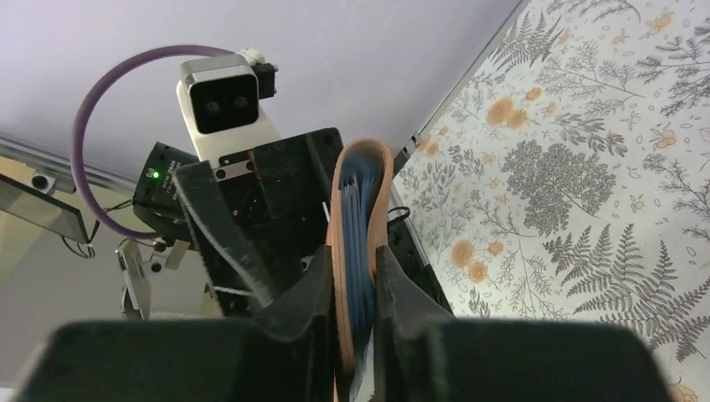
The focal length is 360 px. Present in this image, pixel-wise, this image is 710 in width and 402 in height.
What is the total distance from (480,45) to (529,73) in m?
0.215

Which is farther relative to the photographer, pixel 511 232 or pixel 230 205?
pixel 511 232

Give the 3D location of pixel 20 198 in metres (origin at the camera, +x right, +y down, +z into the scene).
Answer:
(-0.546, -0.010, 0.578)

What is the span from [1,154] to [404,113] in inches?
29.77

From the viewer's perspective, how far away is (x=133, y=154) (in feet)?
2.314

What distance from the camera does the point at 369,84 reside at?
713mm

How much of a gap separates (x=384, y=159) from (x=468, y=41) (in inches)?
26.48

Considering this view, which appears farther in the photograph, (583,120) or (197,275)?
(197,275)

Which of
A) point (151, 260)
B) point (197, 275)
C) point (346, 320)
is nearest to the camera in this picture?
point (346, 320)

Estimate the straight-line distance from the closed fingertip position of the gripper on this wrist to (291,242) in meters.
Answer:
0.110

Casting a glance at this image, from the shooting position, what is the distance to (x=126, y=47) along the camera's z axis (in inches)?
23.19

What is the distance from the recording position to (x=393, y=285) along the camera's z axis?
0.315ft

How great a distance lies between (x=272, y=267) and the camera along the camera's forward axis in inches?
9.53

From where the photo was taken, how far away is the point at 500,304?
42.7 centimetres

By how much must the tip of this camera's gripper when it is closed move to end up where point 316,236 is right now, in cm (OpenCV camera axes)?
(-2.9, 0.4, 10.9)

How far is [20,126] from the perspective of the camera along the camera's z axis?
63.6cm

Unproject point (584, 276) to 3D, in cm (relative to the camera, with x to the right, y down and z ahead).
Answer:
(22.6, 7.2, 35.9)

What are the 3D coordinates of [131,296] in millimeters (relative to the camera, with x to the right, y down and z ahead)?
(-442, 178, 697)

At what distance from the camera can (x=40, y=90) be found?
0.604 meters

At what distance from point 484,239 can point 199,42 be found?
0.555 meters

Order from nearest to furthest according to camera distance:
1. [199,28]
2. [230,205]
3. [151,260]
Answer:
[230,205]
[199,28]
[151,260]

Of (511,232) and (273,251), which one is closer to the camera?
(273,251)

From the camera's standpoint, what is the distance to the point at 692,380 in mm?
270

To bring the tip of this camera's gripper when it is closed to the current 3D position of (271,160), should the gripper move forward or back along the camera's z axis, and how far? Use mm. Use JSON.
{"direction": "forward", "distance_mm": 91}

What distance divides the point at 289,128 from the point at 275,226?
0.529 meters

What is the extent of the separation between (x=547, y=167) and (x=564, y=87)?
109 millimetres

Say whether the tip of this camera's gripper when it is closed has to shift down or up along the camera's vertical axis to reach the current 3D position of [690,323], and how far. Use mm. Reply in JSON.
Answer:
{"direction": "down", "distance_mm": 75}
